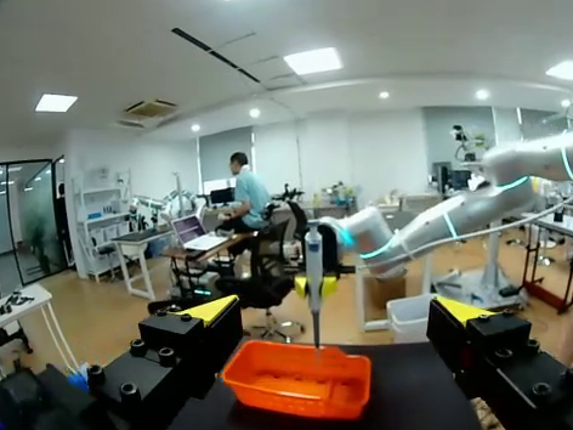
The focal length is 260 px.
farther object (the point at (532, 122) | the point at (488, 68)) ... the point at (532, 122)
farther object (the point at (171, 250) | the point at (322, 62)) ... the point at (322, 62)
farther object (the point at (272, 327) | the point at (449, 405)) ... the point at (272, 327)
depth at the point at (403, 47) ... 2.3 m
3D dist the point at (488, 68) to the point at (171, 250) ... 4.4 m
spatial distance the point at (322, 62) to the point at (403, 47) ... 1.0 m
